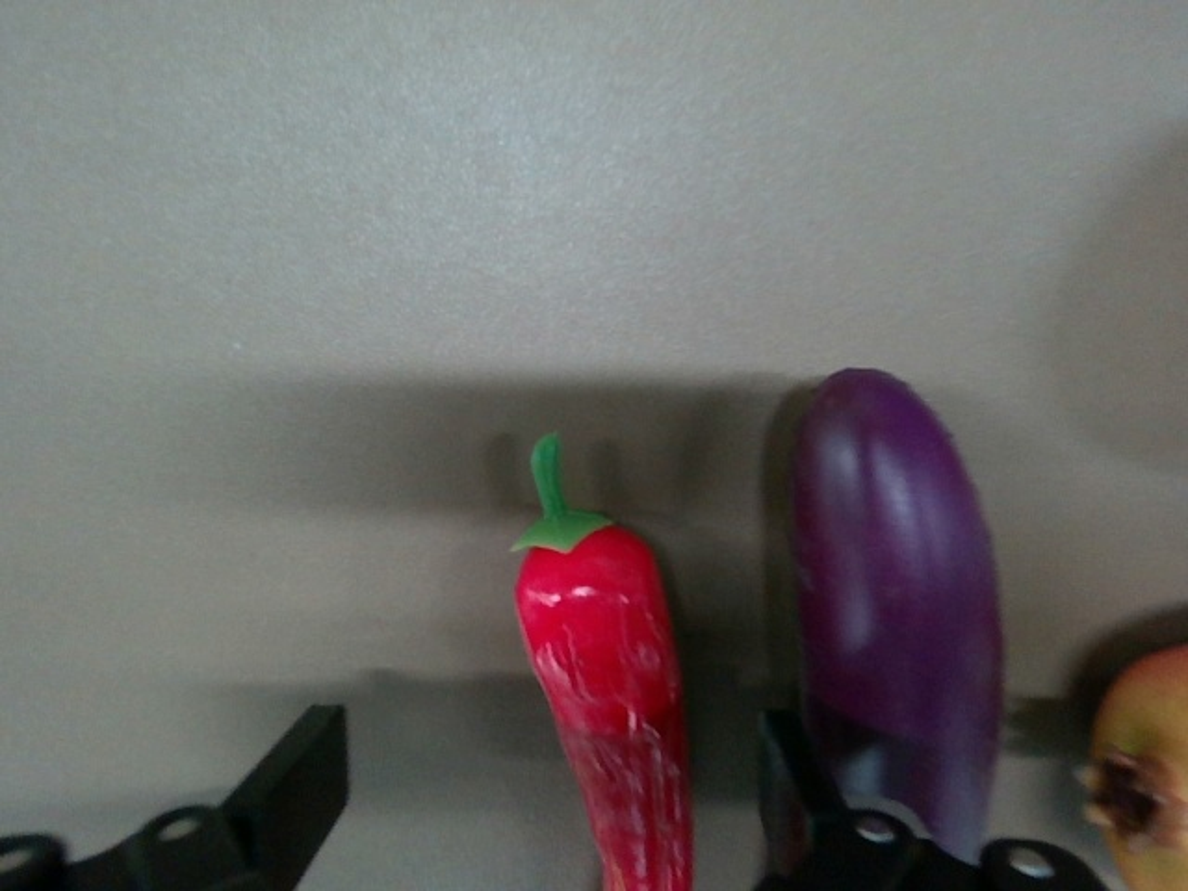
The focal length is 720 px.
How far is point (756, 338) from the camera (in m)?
0.16
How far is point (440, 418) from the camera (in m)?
0.16
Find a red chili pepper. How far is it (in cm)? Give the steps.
Location: (604, 650)
Opposite edges: (538, 682), (675, 650)
Apparent size = sqrt((675 - 538)^2 + (682 - 650)^2) = 141 px
Real size: about 3.0 cm
Distance from the camera = focal length * real size / apparent size = 720 * 3.0 / 141 = 15.3 cm
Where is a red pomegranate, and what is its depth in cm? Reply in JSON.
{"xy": [1136, 769], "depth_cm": 15.0}
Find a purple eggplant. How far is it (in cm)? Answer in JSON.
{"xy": [901, 615], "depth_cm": 13.5}
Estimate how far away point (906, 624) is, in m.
0.14
